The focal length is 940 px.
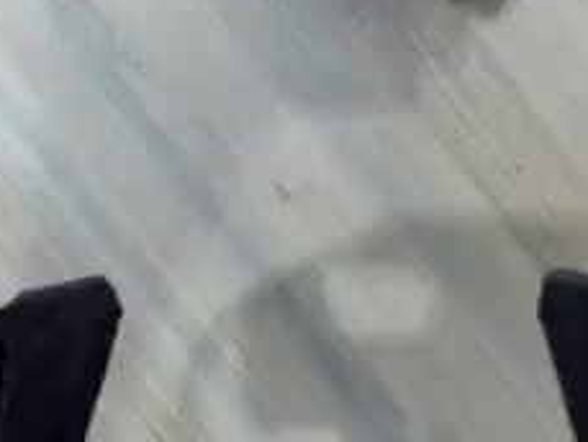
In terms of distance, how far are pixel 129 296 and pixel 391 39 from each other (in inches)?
7.02

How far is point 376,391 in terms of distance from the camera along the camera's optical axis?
454mm

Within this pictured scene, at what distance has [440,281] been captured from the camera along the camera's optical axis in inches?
17.65

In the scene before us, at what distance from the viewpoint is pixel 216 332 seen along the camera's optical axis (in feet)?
1.515

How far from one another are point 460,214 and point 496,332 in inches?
2.33

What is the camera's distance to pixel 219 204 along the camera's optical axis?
1.504 ft

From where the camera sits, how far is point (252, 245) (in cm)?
45.8

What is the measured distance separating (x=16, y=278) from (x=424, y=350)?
0.672 ft

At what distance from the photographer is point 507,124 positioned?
17.35 inches

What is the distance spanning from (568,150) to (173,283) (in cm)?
20.0

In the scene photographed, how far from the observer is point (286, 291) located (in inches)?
17.99

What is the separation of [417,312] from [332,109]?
0.346 feet

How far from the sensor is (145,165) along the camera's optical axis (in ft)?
1.514

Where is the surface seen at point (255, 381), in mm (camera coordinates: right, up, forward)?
(-19, -79, 461)

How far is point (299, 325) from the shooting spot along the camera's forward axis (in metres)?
0.457

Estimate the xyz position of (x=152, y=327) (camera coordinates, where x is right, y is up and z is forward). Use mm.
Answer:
(-69, -53, 465)

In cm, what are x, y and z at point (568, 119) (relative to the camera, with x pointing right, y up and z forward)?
(12.9, 4.8, 43.7)

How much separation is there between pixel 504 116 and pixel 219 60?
13.9 cm
